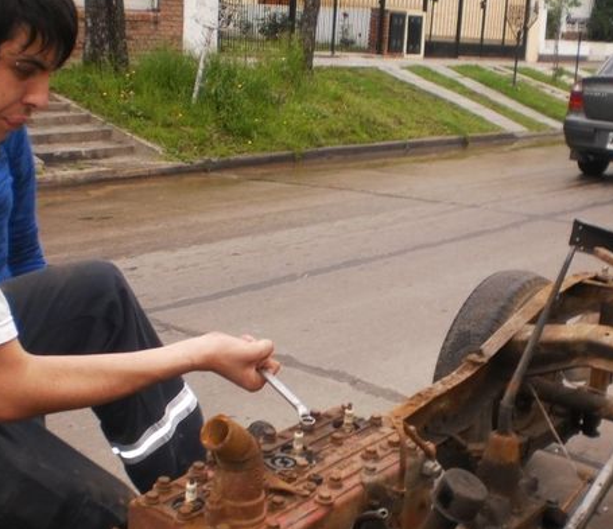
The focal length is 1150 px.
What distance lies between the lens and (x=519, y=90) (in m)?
22.3

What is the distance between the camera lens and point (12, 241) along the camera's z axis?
3.56 m

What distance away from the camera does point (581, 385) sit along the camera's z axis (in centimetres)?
423

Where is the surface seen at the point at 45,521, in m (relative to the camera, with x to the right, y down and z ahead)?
(-0.55, 0.54, 2.38)

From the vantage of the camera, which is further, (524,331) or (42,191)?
(42,191)

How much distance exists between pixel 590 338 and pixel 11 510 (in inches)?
69.8

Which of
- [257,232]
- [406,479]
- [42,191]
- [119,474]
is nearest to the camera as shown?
[406,479]

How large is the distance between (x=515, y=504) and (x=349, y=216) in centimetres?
751

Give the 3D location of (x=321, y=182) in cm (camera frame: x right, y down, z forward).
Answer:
(16, -91, 1276)

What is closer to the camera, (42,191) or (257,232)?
(257,232)

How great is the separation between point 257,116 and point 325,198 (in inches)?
154

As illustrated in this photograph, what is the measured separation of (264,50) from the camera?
1752 cm

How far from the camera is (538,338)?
324 cm

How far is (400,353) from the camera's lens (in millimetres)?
6055

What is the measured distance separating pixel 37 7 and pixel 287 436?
1.06 m

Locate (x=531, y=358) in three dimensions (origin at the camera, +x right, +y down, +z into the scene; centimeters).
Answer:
(66, 28, 338)

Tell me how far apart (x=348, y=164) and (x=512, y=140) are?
4.53 meters

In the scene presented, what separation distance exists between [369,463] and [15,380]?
78 cm

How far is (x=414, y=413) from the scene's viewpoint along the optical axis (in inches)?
118

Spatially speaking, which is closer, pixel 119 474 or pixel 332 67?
pixel 119 474

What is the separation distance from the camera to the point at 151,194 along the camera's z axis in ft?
37.8

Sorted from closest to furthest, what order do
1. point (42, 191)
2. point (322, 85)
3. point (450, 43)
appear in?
point (42, 191) < point (322, 85) < point (450, 43)

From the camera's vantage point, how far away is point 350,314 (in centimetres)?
683
